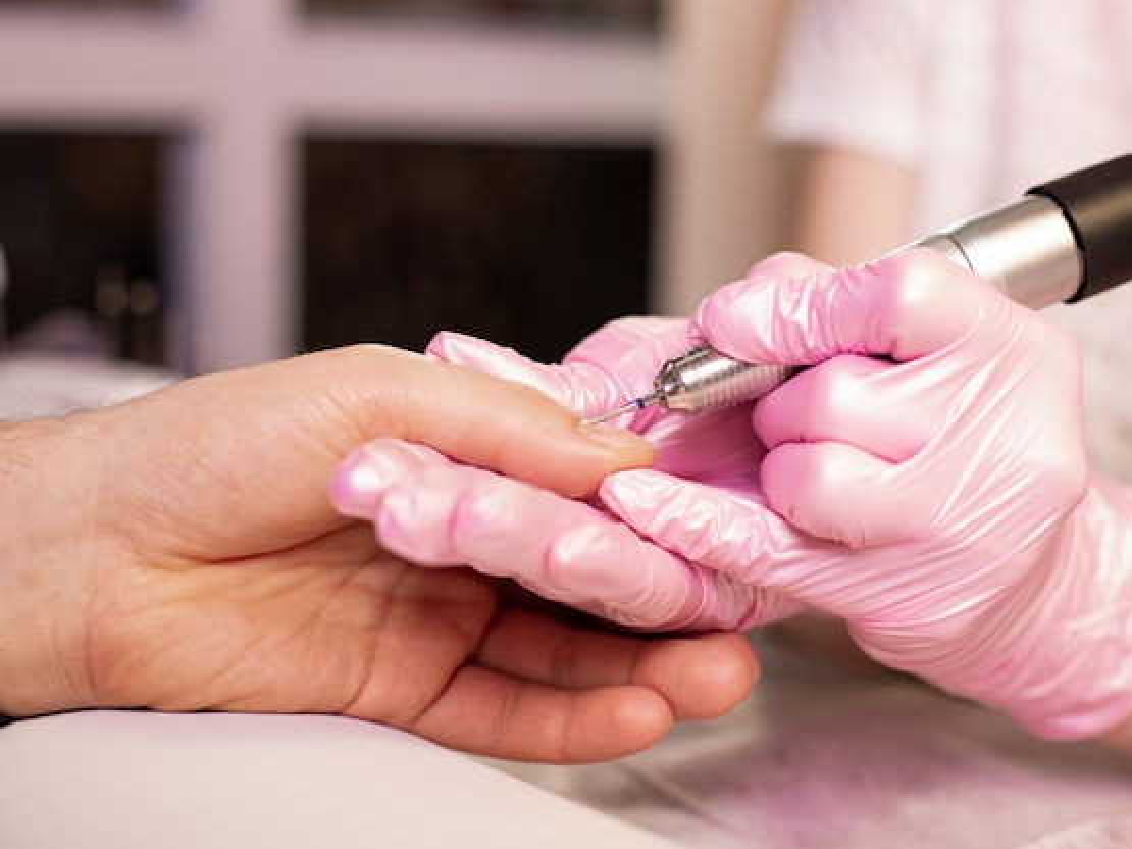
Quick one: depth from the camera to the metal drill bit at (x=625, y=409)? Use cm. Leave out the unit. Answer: 46.0
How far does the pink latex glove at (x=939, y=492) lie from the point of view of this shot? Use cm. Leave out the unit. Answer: 44.7
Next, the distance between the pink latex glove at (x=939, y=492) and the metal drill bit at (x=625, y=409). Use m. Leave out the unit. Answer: 0.071
